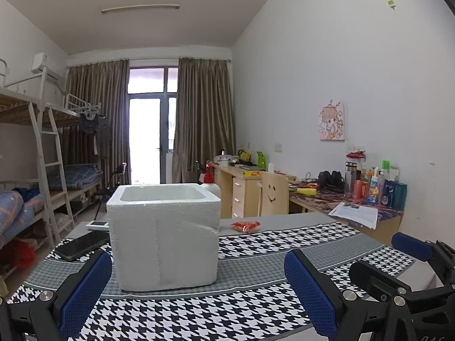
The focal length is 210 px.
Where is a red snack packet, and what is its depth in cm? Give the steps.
Location: (245, 225)
Edge pixels: (232, 227), (258, 227)
Size in pixels = 258 - 232 = 26 px
Physical size ≈ 8.0 cm
Distance from the camera = focal length · physical size / size in pixels = 210 · 8.0 / 26 = 64.6 cm
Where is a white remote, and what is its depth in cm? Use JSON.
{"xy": [97, 224], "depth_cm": 59.3}
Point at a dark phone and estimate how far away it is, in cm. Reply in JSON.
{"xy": [81, 245], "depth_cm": 46.1}
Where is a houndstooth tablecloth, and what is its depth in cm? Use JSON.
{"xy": [195, 319], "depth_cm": 26.9}
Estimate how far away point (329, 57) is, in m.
1.190
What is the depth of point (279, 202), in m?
1.164
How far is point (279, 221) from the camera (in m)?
0.695
